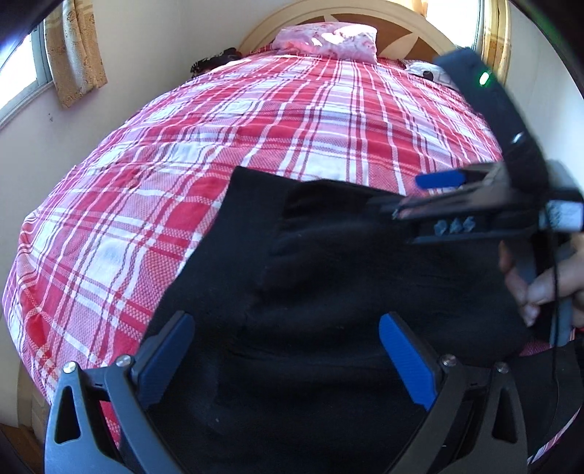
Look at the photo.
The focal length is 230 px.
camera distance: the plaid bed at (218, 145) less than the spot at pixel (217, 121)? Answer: yes
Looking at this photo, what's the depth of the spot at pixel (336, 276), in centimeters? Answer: 13.5 cm
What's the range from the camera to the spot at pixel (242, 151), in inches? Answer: 9.1 in
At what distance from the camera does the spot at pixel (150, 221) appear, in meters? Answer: 0.170 m
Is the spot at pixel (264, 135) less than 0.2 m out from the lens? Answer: no
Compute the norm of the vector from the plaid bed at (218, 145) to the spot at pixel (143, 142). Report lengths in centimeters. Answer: 13.9 cm
